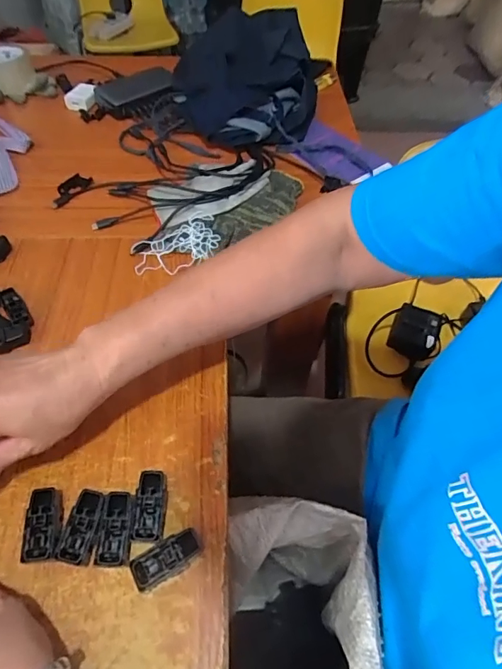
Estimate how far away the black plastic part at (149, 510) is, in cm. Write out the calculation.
Edges: (154, 470), (146, 543)
Real size ~ 5.6 cm
Size in pixels = sqrt((154 - 146)**2 + (543 - 470)**2) = 73 px
Focal length ~ 450 px
Depth = focal length * real size / size in pixels = 450 * 5.6 / 73 = 34.5 cm
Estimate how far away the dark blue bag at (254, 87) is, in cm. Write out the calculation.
Edges: (173, 85), (316, 85)
Real size ~ 23.1 cm
Size in pixels = 316 - 173 = 143 px
Depth = focal length * real size / size in pixels = 450 * 23.1 / 143 = 72.7 cm
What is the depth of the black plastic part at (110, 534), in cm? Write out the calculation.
Edges: (121, 492), (110, 567)
Real size ~ 5.7 cm
Size in pixels = sqrt((121 - 110)**2 + (567 - 492)**2) = 76 px
Depth = focal length * real size / size in pixels = 450 * 5.7 / 76 = 33.8 cm
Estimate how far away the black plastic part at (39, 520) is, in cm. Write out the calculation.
Edges: (47, 487), (38, 562)
Real size ~ 5.6 cm
Size in pixels = sqrt((47 - 38)**2 + (562 - 487)**2) = 76 px
Depth = focal length * real size / size in pixels = 450 * 5.6 / 76 = 33.2 cm
